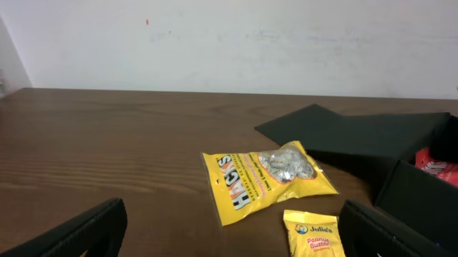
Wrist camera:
Relative to the red packet at (444, 170), is a rightward gripper move in the camera view a move toward or away from it? Answer: toward
If every pixel's x were replaced by width minus x, which side would the red packet at (444, 170) land on, left or right? Answer: left
